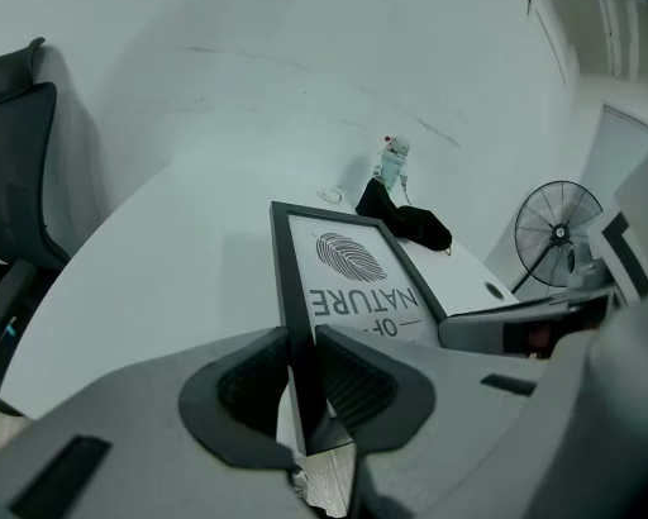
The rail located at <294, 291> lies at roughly 13.5cm from the camera.
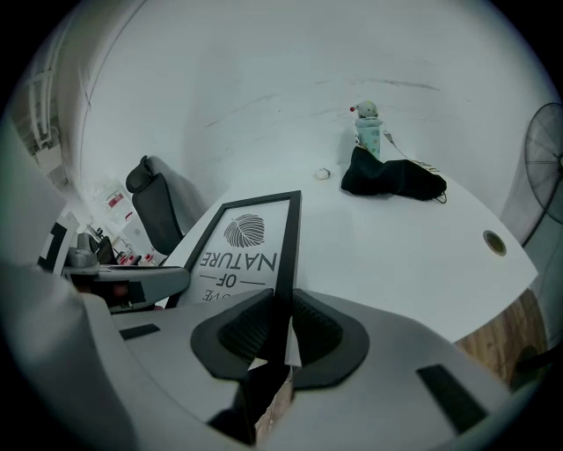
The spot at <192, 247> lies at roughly 34.5cm from the camera.
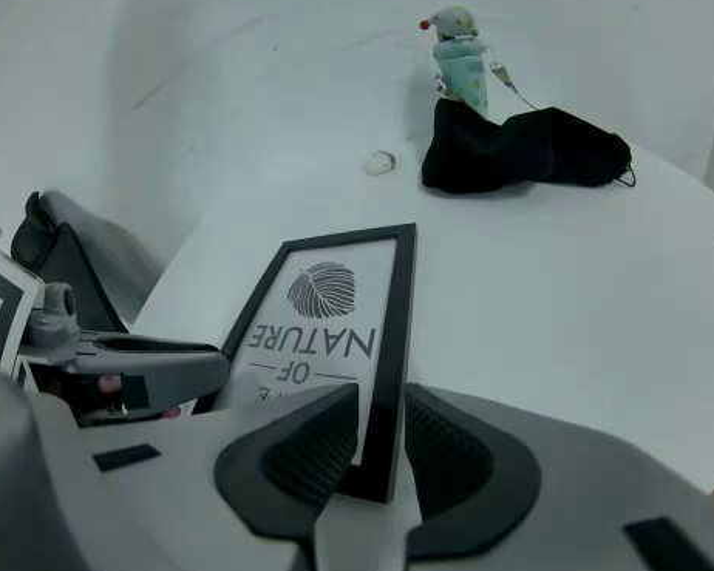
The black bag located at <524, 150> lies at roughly 18.0cm from the camera.
